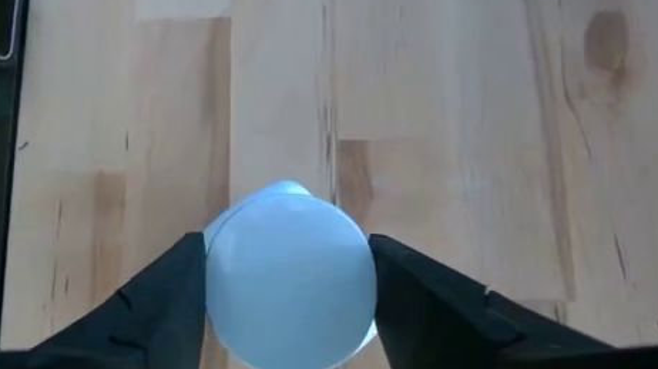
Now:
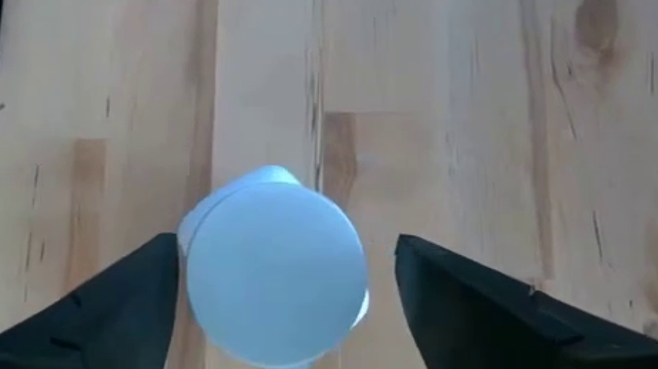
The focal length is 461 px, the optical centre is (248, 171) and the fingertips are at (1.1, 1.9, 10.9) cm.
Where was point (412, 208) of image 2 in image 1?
[428, 231]
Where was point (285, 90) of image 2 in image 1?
[299, 120]
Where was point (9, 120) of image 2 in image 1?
[33, 155]
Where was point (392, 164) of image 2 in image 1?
[407, 189]
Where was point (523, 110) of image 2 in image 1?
[536, 130]
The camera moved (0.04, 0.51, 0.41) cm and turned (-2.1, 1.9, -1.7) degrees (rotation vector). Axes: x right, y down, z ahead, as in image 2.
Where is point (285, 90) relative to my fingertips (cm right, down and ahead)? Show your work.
Same point in image 1: (299, 120)
Lens distortion: small
With the camera's turn undone = (299, 120) rotated by (2.1, -1.9, 1.7) degrees = (286, 104)
Parallax in y = 104 − 90 = 14 px
Pixels from centre = 104 − 171 = -67 px
Depth = (focal length × move down − pixels from centre × move ahead) ÷ parallax = (461 × 0.51 − (-67) × 0.41) ÷ 14 = (235.11 − (-27.47)) ÷ 14 = 262.58 ÷ 14 = 18.8 cm
Right of the camera = (x − centre x) × depth ÷ focal length = (285 − 248) × 18.8 ÷ 461 = 1.5 cm
Down from the camera = (y − centre y) × depth ÷ focal length = (90 − 171) × 18.8 ÷ 461 = -3.3 cm
Offset = (right, down, depth) − fingertips = (1.5, -3.3, 18.8) − (1.1, 1.9, 10.9) = (0.4, -5.2, 7.9) cm
If I closed now, would that point be between the fingertips? no
